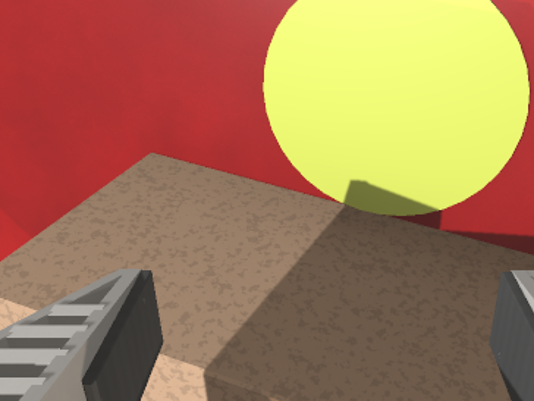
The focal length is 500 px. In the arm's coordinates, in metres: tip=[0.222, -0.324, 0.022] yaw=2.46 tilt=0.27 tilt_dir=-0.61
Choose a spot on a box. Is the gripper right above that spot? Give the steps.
Box: at (305, 373)
Where the gripper would land: (398, 119)
Offset right in the image ≈ -0.012 m
Offset up in the image ≈ -0.043 m
Image right, in the arm's axes = (cos(yaw), sin(yaw)) = (cos(2.46), sin(2.46)) = (-0.777, 0.630)
Image up, in the arm's axes = (-sin(yaw), cos(yaw)) = (-0.630, -0.777)
Move = offset right · image right + offset up · image up = -0.012 · (-0.777, 0.630) + (-0.043) · (-0.630, -0.777) = (0.036, 0.026) m
New position = tip + move = (0.222, -0.324) + (0.036, 0.026) = (0.258, -0.298) m
Length of the move = √(0.036² + 0.026²) = 0.044 m
Lined up (within 0.02 m)? 0.044 ≥ 0.02, so no
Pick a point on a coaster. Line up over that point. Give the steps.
Coaster: at (396, 87)
Where the gripper would land: (398, 119)
Offset right in the image ≈ -0.001 m
Offset up in the image ≈ 0.013 m
Image right, in the arm's axes = (cos(yaw), sin(yaw)) = (cos(2.46), sin(2.46)) = (-0.777, 0.630)
Image up, in the arm's axes = (-sin(yaw), cos(yaw)) = (-0.630, -0.777)
Move = offset right · image right + offset up · image up = -0.001 · (-0.777, 0.630) + 0.013 · (-0.630, -0.777) = (-0.007, -0.011) m
New position = tip + move = (0.222, -0.324) + (-0.007, -0.011) = (0.215, -0.335) m
Length of the move = √((-0.007)² + (-0.011)²) = 0.013 m
Lined up already (within 0.02 m)? 0.013 < 0.02, so yes
